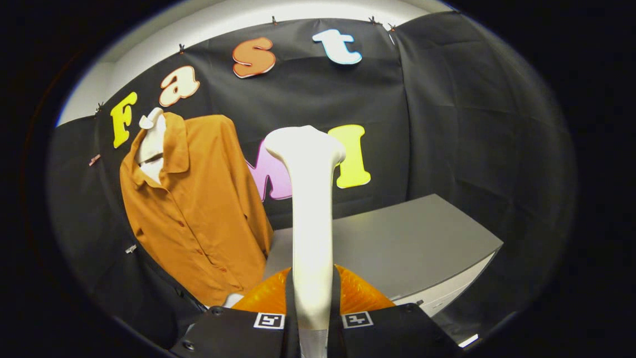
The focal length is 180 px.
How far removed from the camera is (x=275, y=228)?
0.851 metres

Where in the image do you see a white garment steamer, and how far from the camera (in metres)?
(311, 216), 0.118 metres

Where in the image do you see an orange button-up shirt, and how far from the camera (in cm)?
(199, 209), 34.0 cm

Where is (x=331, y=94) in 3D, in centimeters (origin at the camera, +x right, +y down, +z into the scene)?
(6.2, -42.7, 72.2)

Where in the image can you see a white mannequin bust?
(152, 143)

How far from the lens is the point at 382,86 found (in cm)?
73.5

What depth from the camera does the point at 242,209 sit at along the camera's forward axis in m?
0.352

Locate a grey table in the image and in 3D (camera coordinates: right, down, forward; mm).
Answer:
(400, 243), at (186, 164, 355)

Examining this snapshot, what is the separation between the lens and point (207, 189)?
335 millimetres

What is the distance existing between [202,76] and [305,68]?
1.575 feet

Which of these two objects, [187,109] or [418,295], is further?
[187,109]

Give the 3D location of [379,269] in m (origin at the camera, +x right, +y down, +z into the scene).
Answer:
(0.122, 0.200, 0.299)

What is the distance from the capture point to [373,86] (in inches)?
28.74

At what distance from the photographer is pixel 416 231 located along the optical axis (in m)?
0.380

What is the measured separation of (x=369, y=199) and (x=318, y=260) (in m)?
0.845

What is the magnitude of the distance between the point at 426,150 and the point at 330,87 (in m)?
0.570

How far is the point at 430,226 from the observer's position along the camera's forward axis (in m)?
0.378

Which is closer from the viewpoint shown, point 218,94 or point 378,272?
point 378,272

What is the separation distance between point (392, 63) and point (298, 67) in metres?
0.472

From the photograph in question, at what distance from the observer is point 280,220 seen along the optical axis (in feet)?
2.782

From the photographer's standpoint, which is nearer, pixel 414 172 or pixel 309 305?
pixel 309 305
